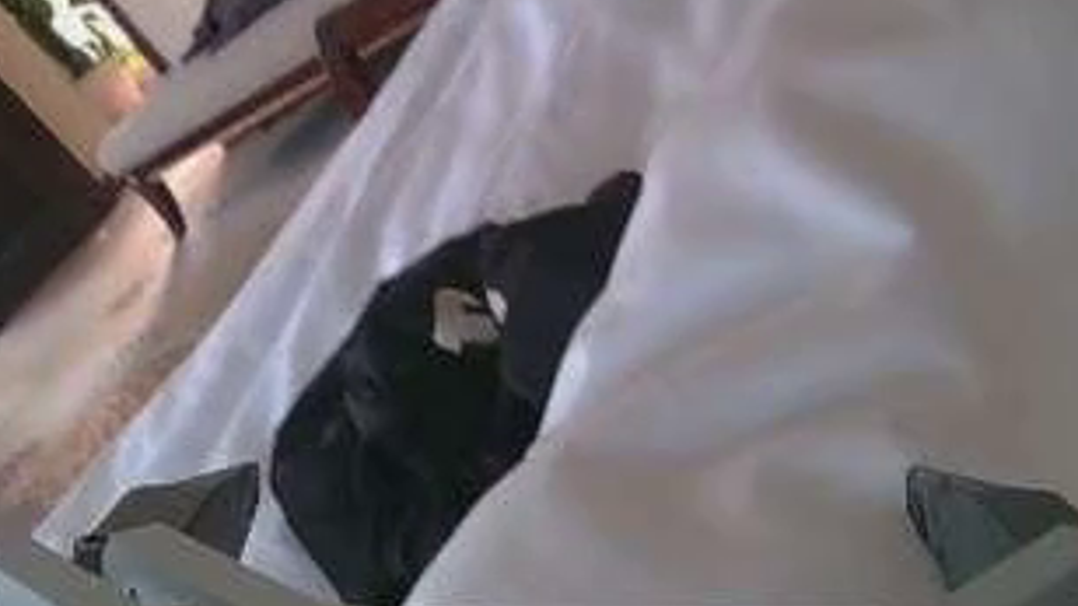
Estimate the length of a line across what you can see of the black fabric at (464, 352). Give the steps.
Physical size ≈ 20.7 cm
Edges: (314, 557), (571, 207)
Size in the image = √((571 - 314)² + (557 - 207)²) = 434 px
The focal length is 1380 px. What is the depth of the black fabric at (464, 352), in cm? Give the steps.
Distance from the camera = focal length · physical size / size in the image = 1380 · 20.7 / 434 = 65.8 cm
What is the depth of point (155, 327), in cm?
368.6
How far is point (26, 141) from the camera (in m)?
5.380
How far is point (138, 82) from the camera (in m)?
5.779
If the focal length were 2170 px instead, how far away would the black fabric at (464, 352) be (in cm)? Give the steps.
Distance from the camera = focal length · physical size / size in the image = 2170 · 20.7 / 434 = 103.5 cm
